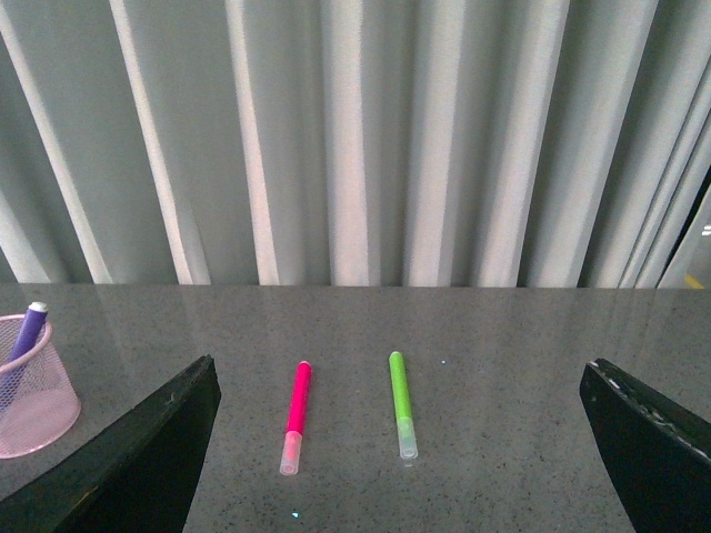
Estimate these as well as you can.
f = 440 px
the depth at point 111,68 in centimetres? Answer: 54.7 centimetres.
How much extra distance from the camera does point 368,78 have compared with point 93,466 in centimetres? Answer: 45.6 centimetres.
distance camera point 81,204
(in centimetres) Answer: 59.9 centimetres.
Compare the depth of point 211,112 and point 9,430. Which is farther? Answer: Point 211,112.
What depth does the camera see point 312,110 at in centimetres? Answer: 58.5 centimetres.
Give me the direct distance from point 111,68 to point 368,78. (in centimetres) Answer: 32.2 centimetres.
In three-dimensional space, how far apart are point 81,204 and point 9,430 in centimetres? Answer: 32.6 centimetres.
